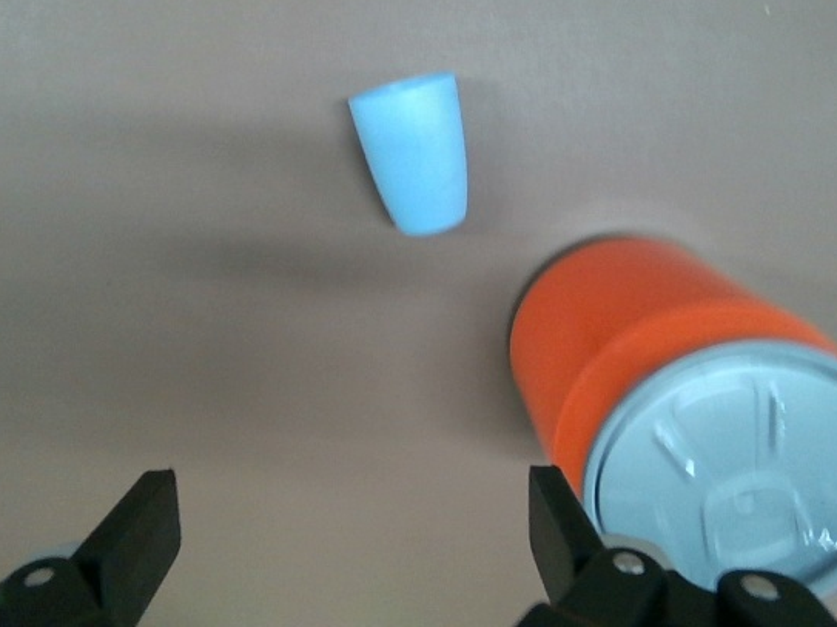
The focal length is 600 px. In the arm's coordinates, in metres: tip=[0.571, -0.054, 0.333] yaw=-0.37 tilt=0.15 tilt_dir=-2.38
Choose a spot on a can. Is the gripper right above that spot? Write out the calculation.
Can: at (668, 381)
Spot straight below the gripper: (401, 231)
Error right in the picture ≈ 0.140 m
Error up in the picture ≈ -0.036 m
Picture right, in the arm's axes = (cos(yaw), sin(yaw)) = (cos(-0.37), sin(-0.37)) = (0.932, -0.362)
Picture up, in the arm's axes = (-sin(yaw), cos(yaw)) = (0.362, 0.932)
Move = error right × picture right + error up × picture up = 0.140 × (0.932, -0.362) + (-0.036) × (0.362, 0.932) = (0.117, -0.084) m
Goal = tip + move = (0.571, -0.054) + (0.117, -0.084) = (0.688, -0.138) m
Distance to move = √(0.117² + (-0.084)²) = 0.144 m
Lined up (within 0.02 m)? 0.144 ≥ 0.02, so no
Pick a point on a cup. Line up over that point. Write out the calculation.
Cup: at (412, 153)
Spot straight below the gripper: (401, 231)
Error right in the picture ≈ 0.011 m
Error up in the picture ≈ 0.069 m
Picture right, in the arm's axes = (cos(yaw), sin(yaw)) = (cos(-0.37), sin(-0.37)) = (0.932, -0.362)
Picture up, in the arm's axes = (-sin(yaw), cos(yaw)) = (0.362, 0.932)
Move = error right × picture right + error up × picture up = 0.011 × (0.932, -0.362) + 0.069 × (0.362, 0.932) = (0.035, 0.060) m
Goal = tip + move = (0.571, -0.054) + (0.035, 0.060) = (0.606, 0.006) m
Distance to move = √(0.035² + 0.060²) = 0.069 m
Lined up to begin with (within 0.02 m)? 0.069 ≥ 0.02, so no
